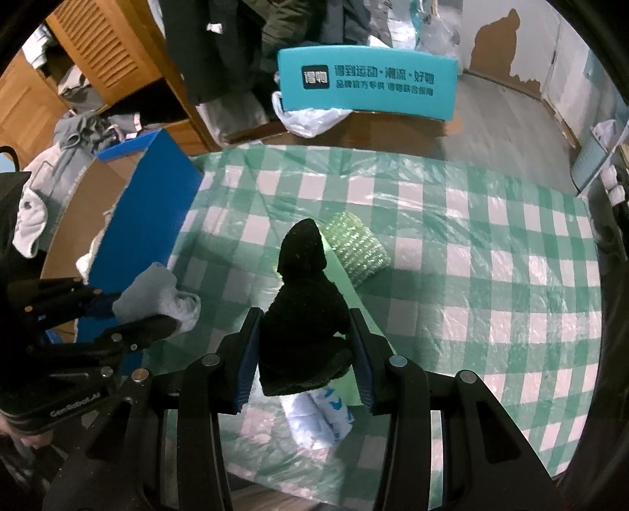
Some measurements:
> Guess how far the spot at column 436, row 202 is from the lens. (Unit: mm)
247 mm.
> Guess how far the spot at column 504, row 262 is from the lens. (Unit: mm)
208 mm.
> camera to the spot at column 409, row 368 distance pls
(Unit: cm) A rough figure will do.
7 cm.
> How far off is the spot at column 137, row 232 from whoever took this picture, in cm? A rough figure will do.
23 cm.
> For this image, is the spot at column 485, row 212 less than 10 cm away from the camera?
No.
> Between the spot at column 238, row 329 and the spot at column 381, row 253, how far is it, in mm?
169 mm.
